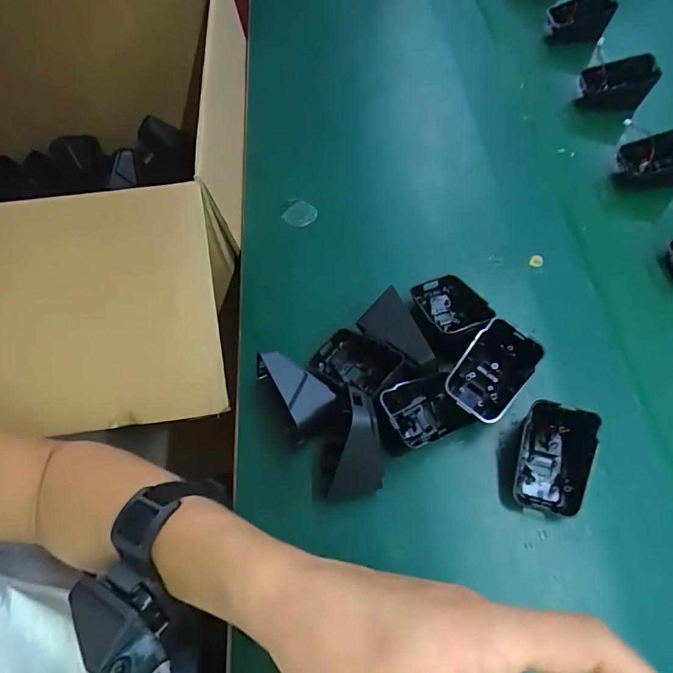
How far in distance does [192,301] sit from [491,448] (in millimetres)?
289

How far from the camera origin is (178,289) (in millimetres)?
408

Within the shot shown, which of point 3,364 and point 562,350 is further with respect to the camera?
point 3,364

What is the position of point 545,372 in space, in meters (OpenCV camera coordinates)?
(0.166, 0.028, 0.354)

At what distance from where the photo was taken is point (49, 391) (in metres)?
0.430

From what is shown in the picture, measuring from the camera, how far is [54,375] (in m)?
0.428

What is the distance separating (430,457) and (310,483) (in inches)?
3.47

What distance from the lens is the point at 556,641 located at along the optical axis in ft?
0.512

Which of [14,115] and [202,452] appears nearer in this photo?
[202,452]

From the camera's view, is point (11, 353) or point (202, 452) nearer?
point (202, 452)

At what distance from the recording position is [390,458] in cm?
31.7

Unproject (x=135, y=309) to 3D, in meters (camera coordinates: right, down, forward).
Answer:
(-0.188, -0.025, 0.417)

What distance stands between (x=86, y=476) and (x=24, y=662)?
12.2 cm

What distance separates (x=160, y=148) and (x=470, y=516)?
2.228ft

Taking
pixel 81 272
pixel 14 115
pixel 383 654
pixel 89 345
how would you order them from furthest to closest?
pixel 14 115
pixel 89 345
pixel 81 272
pixel 383 654

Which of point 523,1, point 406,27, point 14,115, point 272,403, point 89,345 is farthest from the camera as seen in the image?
point 406,27

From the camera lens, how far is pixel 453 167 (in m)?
0.458

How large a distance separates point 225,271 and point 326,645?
347 millimetres

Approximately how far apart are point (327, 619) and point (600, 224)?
0.409 meters

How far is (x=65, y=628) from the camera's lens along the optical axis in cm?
31.2

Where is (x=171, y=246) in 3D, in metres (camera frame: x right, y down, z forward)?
(-0.139, -0.076, 0.375)

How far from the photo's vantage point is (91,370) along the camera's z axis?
1.425 ft

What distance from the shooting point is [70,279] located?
1.274 ft
